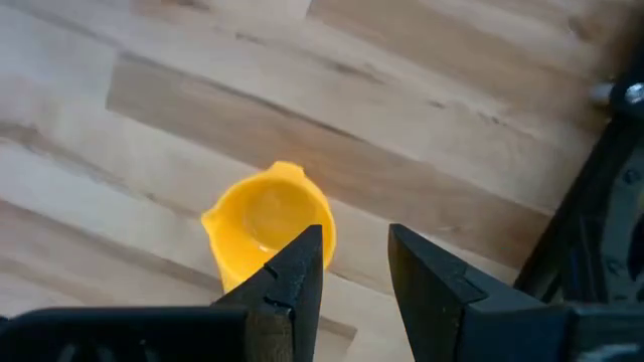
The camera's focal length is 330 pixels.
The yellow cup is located 11.5 centimeters from the end effector's fingertips.
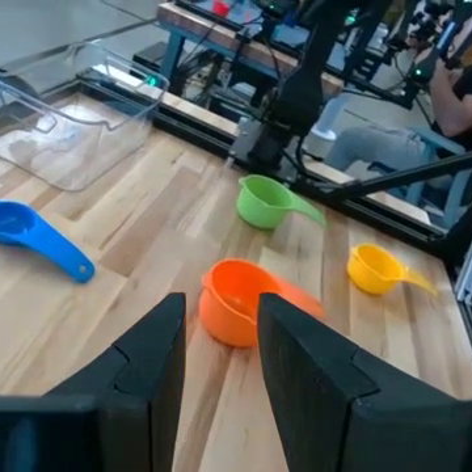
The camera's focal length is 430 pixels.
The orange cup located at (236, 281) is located 35.3 centimeters from the end effector's fingertips.
